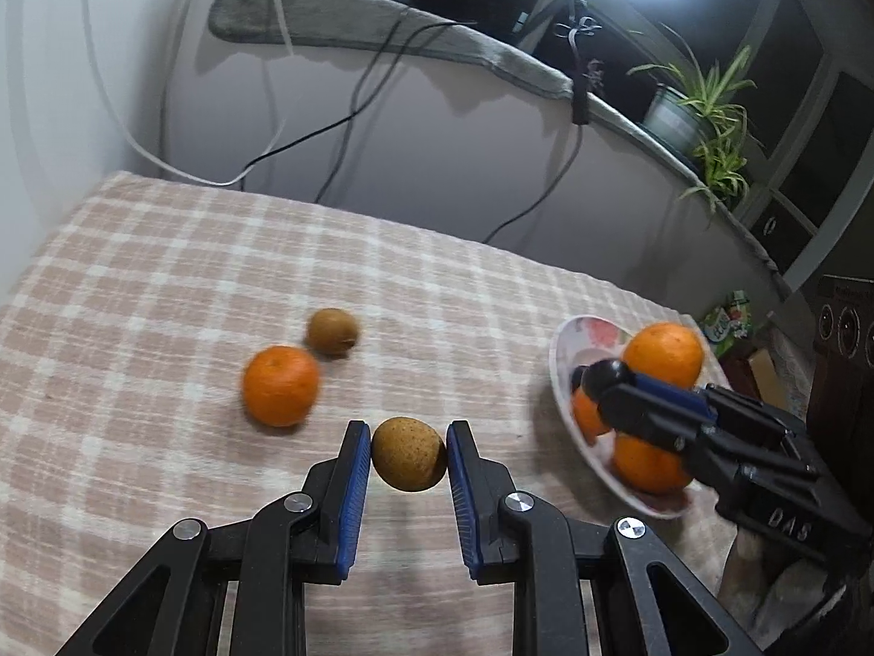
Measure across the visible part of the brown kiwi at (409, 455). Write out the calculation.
Actual size ≈ 2.6 cm
Edges: (409, 417), (409, 492)
Size in the image = 492 − 417 = 75 px
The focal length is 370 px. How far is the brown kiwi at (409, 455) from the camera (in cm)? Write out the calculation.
Depth = focal length × actual size / size in the image = 370 × 2.6 / 75 = 12.8 cm
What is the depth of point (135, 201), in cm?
22.9
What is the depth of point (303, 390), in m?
0.166
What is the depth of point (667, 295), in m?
0.689
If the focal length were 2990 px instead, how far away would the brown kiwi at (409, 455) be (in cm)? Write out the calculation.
Depth = focal length × actual size / size in the image = 2990 × 2.6 / 75 = 103.7 cm
